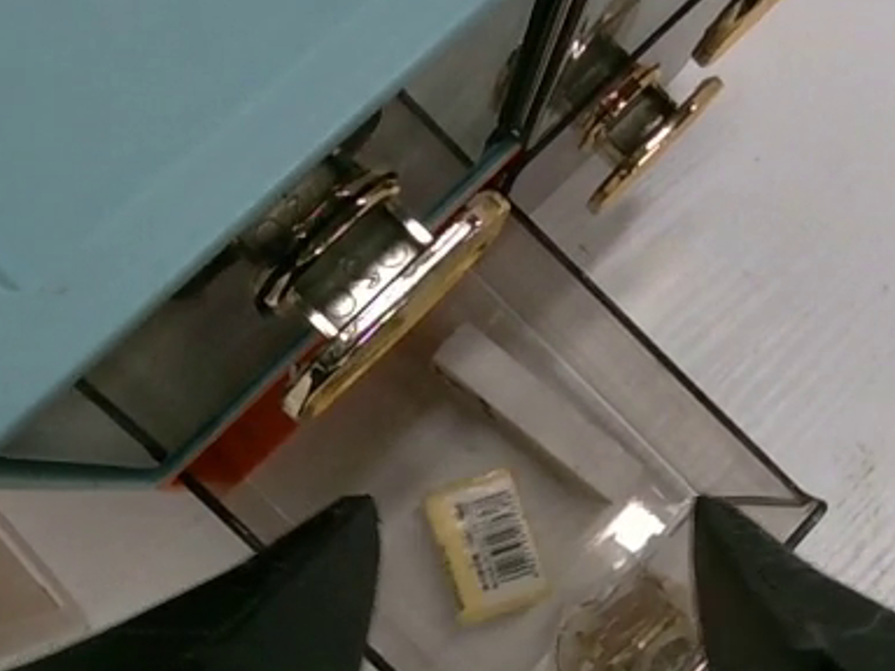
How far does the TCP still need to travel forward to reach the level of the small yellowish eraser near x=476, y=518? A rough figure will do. Something like 4 cm.
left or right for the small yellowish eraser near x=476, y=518 It's left for the small yellowish eraser near x=476, y=518.
